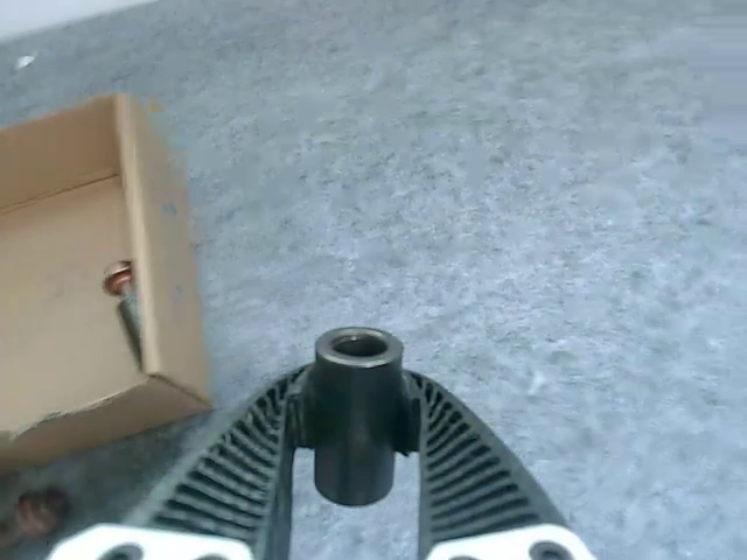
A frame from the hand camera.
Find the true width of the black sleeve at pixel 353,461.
2.4 centimeters
